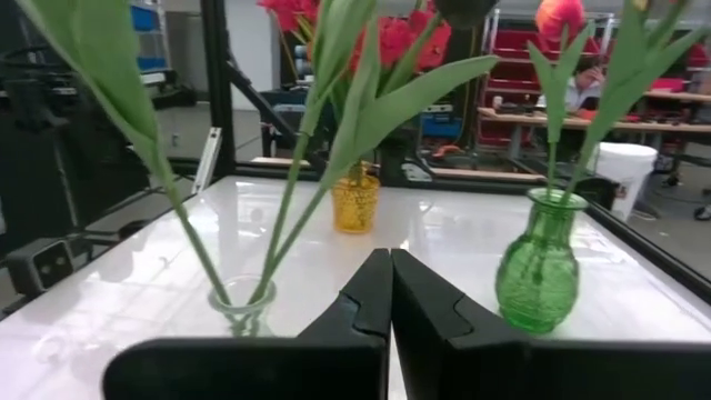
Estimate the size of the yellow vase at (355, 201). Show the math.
Actual span: about 7.7 cm
Endpoints: (355, 181), (355, 232)
Span in the image = 232 - 181 = 51 px
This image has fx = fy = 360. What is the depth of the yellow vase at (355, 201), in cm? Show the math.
Distance from the camera = focal length * actual span / span in the image = 360 * 7.7 / 51 = 54.4 cm
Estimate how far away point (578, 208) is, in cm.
31.6
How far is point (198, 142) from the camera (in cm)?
434.1
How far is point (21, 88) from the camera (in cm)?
57.4
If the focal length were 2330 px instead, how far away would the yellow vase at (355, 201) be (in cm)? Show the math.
Distance from the camera = focal length * actual span / span in the image = 2330 * 7.7 / 51 = 351.8 cm
